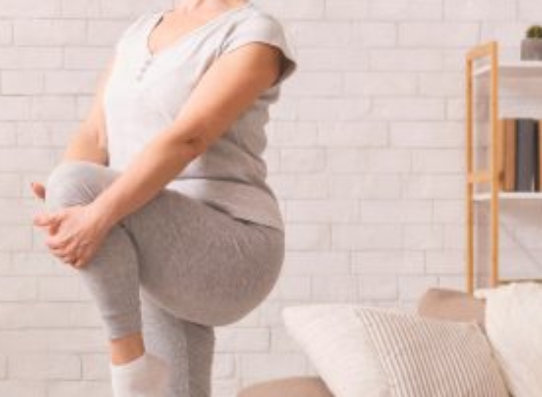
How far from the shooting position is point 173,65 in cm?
322

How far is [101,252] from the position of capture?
9.64ft

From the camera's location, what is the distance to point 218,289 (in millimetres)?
3095

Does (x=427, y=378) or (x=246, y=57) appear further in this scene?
(x=427, y=378)

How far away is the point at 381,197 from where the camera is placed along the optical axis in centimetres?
546

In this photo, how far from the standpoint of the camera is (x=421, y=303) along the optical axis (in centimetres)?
486

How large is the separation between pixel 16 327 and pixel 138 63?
219 centimetres

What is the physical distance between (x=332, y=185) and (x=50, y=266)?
0.91 m

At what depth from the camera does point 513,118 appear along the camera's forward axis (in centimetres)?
536

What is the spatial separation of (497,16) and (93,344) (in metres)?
1.64

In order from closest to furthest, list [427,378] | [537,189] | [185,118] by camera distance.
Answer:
[185,118]
[427,378]
[537,189]

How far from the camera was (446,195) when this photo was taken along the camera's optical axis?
18.0 feet

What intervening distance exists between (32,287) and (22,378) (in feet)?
0.92

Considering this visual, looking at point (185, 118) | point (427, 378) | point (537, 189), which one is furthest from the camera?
point (537, 189)

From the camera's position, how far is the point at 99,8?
540cm

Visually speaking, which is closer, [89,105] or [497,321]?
[497,321]

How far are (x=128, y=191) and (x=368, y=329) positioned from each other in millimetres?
1522

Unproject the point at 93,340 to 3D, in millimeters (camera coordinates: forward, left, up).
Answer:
(5328, 547, -439)

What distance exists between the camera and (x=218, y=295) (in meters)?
3.10

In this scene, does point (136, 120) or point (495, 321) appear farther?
point (495, 321)

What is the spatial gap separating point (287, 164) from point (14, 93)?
875mm

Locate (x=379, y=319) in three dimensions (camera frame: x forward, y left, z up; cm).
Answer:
(440, -27, -30)

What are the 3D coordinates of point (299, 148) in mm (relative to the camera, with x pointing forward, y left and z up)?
(5445, -88, 156)
